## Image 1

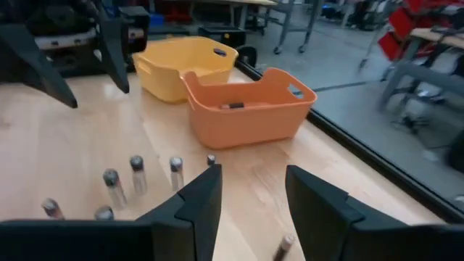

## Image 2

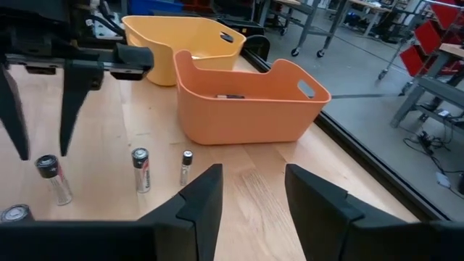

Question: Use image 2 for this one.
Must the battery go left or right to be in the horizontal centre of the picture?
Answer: right

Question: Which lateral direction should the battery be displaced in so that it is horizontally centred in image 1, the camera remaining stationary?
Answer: right

